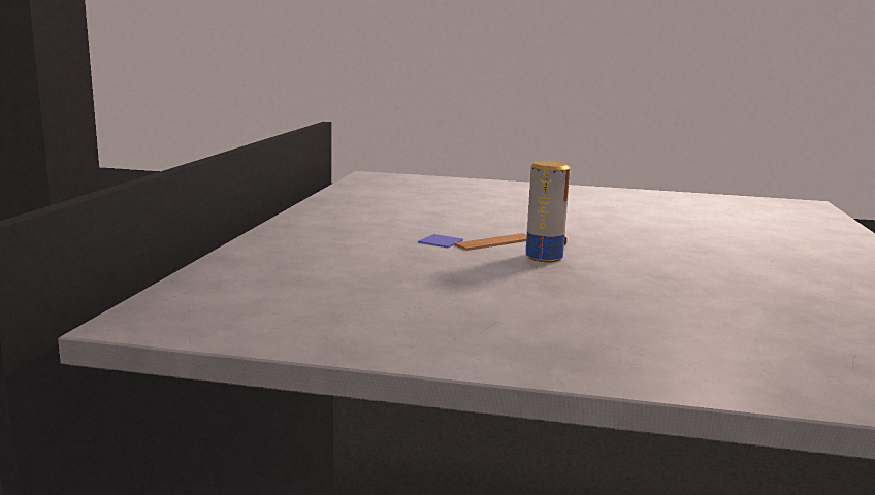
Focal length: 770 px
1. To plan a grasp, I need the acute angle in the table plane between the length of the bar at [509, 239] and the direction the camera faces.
About 56 degrees
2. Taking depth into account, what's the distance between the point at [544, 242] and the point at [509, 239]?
About 114 mm
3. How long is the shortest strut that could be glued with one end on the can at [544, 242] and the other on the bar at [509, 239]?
About 55 mm
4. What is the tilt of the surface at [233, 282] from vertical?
About 90 degrees
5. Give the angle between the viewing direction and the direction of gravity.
About 75 degrees
